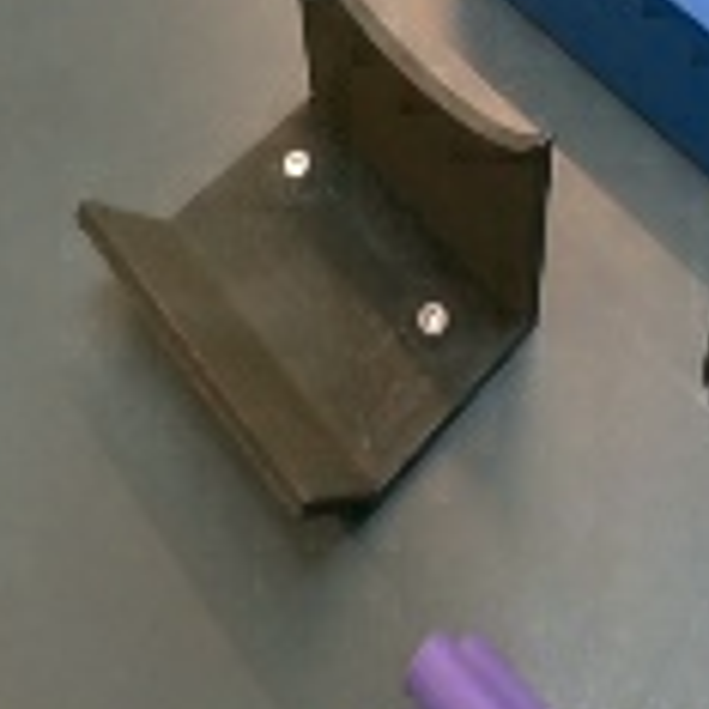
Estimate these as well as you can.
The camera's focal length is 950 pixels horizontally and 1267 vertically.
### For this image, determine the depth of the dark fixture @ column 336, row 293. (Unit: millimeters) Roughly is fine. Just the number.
343

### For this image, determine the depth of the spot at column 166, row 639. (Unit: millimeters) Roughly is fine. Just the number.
302

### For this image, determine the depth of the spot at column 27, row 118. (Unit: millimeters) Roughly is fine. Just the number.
402

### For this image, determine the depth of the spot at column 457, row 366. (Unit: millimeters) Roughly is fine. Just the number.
325

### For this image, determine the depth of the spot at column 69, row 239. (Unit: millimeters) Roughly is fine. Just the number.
373

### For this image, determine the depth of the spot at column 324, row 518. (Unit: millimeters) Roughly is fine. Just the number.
314

